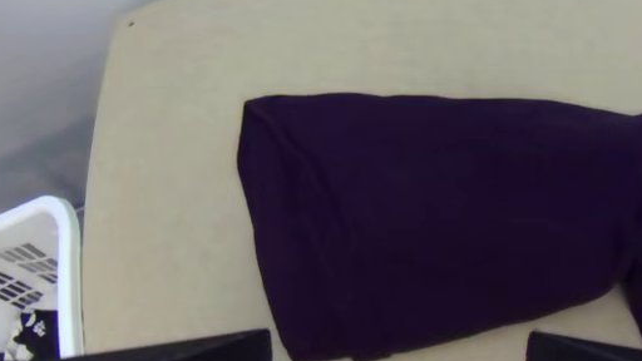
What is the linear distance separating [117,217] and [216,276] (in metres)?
0.116

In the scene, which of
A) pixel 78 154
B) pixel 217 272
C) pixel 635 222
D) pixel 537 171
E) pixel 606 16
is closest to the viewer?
pixel 635 222

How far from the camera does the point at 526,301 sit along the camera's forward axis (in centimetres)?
23.7

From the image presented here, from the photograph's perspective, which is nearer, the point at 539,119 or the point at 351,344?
the point at 351,344

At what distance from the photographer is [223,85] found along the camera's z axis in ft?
1.245

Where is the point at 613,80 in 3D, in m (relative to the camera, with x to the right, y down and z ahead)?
(0.252, -0.097, 0.312)

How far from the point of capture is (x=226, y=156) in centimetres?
34.6

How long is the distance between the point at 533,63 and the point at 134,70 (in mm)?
386

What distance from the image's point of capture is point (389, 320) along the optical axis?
246 mm

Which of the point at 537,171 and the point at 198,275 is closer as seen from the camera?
the point at 537,171

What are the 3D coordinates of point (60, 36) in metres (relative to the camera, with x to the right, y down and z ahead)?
(-0.359, -0.201, 0.488)

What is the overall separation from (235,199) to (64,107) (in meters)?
0.461

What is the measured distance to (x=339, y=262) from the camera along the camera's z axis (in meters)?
0.258

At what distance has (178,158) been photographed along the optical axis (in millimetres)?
355

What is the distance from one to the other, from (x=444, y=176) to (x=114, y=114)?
32.1 cm

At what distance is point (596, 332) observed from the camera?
0.233 m

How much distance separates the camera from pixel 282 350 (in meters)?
0.273
